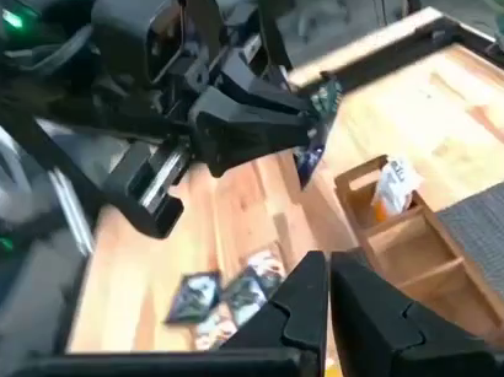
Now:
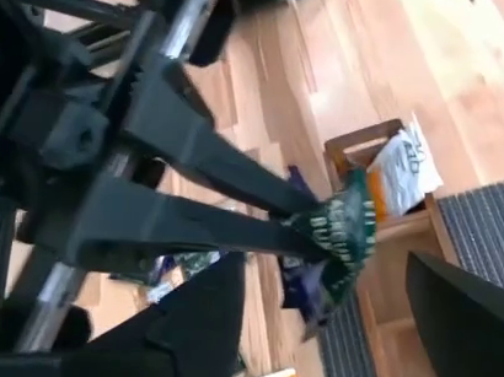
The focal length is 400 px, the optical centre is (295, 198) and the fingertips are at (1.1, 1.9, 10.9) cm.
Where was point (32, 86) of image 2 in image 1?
[180, 56]
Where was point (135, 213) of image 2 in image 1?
[223, 109]
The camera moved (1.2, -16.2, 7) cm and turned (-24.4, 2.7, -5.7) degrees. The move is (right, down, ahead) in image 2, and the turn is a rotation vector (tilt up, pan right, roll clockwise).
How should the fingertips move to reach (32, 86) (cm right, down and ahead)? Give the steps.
In image 1: (180, 56)
Lens distortion: small
With the camera's turn undone = (180, 56) rotated by (24.4, -2.7, 5.7) degrees = (149, -211)
Shift in y = -211 - 86 = -297 px
Pixels from centre = -211 - 198 = -409 px
Depth = (focal length * move down - pixels from centre * move ahead) / shift = (400 * (-16.2) - (-409) * 7) / (-297) = (-6480 - (-2863)) / (-297) = -3617 / (-297) = 12.2 cm
Right of the camera = (x - centre x) * depth / focal length = (32 - 295) * 12.2 / 400 = -8.0 cm
Down from the camera = (y - centre y) * depth / focal length = (86 - 198) * 12.2 / 400 = -3.4 cm
From the fingertips = (right, down, depth) - fingertips = (-8.0, -3.4, 12.2) - (1.1, 1.9, 10.9) = (-9.1, -5.3, 1.3) cm
Is that point where the fingertips would close? no
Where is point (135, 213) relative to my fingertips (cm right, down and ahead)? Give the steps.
In image 1: (223, 109)
Lens distortion: small
With the camera's turn undone = (223, 109) rotated by (24.4, -2.7, 5.7) degrees = (206, -115)
Shift in y = -115 - 213 = -328 px
Pixels from centre = -115 - 198 = -313 px
Depth = (focal length * move down - pixels from centre * move ahead) / shift = (400 * (-16.2) - (-313) * 7) / (-328) = (-6480 - (-2191)) / (-328) = -4289 / (-328) = 13.1 cm
Right of the camera = (x - centre x) * depth / focal length = (135 - 295) * 13.1 / 400 = -5.2 cm
Down from the camera = (y - centre y) * depth / focal length = (213 - 198) * 13.1 / 400 = 0.5 cm
From the fingertips = (right, down, depth) - fingertips = (-5.2, 0.5, 13.1) - (1.1, 1.9, 10.9) = (-6.3, -1.4, 2.2) cm
Is that point where the fingertips would close? no
